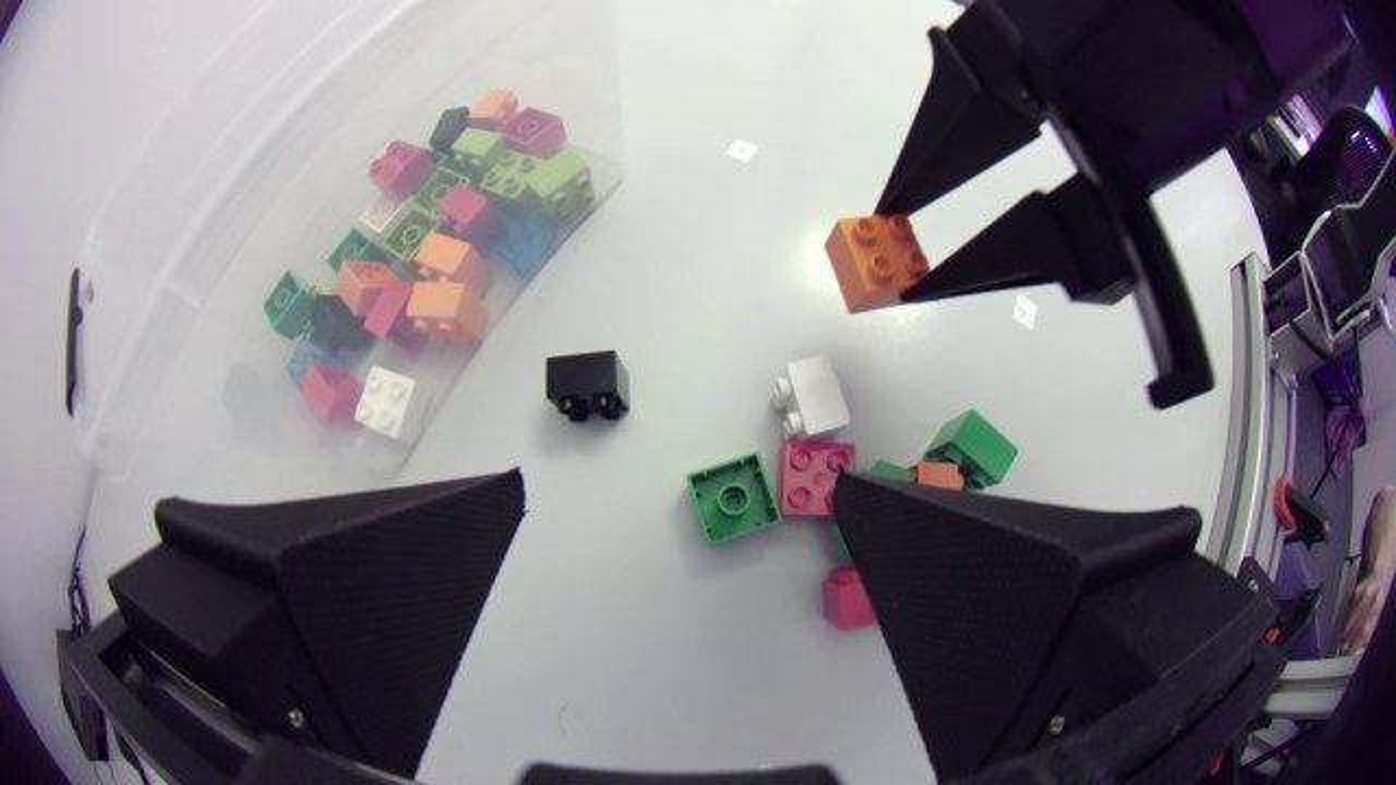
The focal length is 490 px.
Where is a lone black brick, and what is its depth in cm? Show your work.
Location: (587, 387)
Edges: (545, 390), (626, 384)
Span in pixels = √((626 - 545)² + (390 - 384)²) = 81 px
Real span ≈ 3.5 cm
Distance = focal length × real span / span in pixels = 490 × 3.5 / 81 = 21.2 cm
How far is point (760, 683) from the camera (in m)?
0.183
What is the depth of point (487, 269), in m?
0.218
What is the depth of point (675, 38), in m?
0.336
